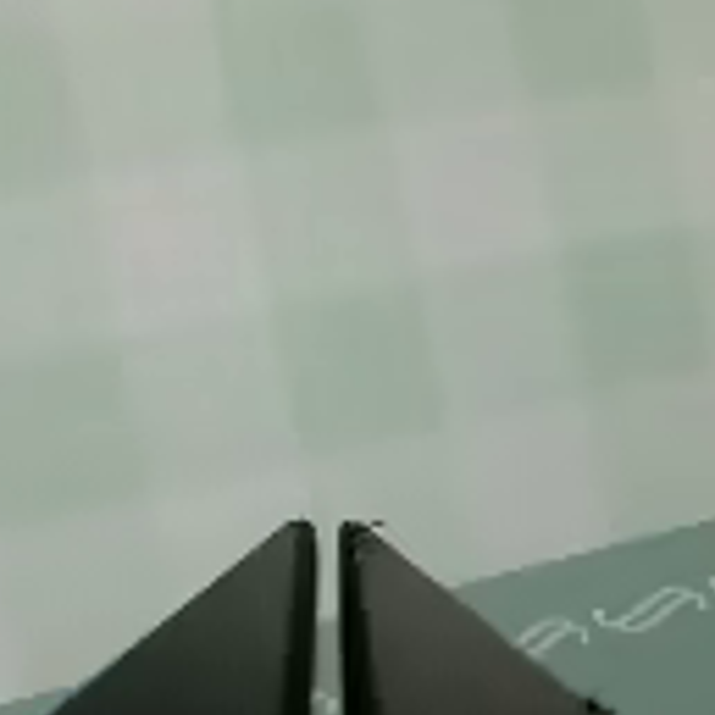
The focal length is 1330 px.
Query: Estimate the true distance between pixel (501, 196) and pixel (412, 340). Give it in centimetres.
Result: 4.5 centimetres
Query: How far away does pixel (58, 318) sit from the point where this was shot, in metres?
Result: 0.320 metres
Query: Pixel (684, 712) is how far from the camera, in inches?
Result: 13.8 inches
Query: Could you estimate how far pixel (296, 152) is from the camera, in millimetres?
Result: 337 millimetres
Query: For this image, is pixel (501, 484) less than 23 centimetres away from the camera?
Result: No
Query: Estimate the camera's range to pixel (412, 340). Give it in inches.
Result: 13.4 inches
